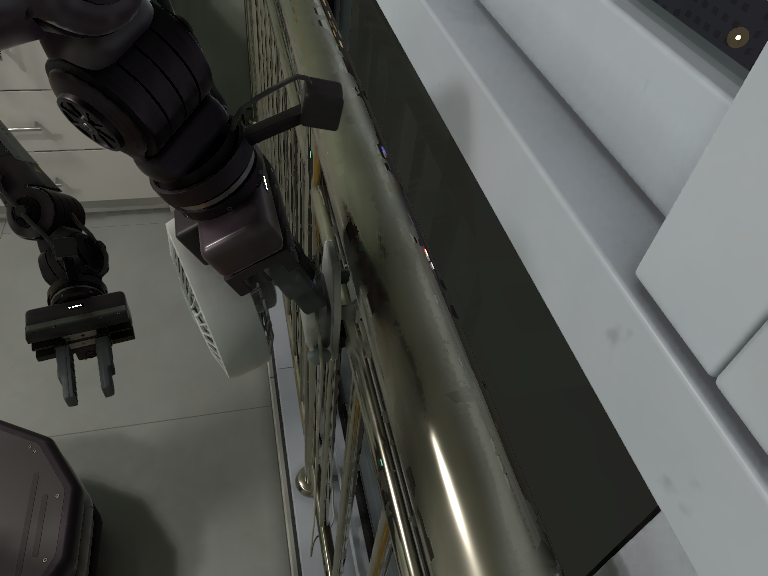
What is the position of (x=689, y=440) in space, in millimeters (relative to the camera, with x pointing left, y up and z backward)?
(-111, -55, -211)

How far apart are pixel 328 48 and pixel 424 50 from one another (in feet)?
0.45

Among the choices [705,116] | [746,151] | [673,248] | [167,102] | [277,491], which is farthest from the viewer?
[277,491]

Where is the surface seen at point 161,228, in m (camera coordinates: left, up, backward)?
(0.769, 0.206, -2.003)

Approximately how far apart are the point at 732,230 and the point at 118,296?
2.276 ft

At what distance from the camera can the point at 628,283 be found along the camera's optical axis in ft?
0.79

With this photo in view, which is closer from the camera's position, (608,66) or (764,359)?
(764,359)

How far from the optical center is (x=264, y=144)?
179.8 cm

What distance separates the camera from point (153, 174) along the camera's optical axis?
34.4cm

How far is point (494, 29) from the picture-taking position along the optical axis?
0.42 metres

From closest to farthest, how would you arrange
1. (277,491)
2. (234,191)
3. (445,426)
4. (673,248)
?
(673,248), (445,426), (234,191), (277,491)

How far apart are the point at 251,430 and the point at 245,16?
1365 mm

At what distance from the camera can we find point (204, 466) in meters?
1.43

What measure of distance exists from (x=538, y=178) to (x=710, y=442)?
0.494ft

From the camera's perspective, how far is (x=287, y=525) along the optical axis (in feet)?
4.00

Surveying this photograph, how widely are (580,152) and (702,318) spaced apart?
0.441 ft

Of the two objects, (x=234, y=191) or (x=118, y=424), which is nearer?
(x=234, y=191)

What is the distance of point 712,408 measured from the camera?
20.2 centimetres

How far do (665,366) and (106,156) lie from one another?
76.72 inches

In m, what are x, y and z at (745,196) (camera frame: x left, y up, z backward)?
(-0.114, 0.029, -0.183)

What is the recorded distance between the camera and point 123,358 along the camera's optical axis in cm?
161.9

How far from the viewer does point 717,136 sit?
0.19 metres

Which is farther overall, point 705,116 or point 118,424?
point 118,424
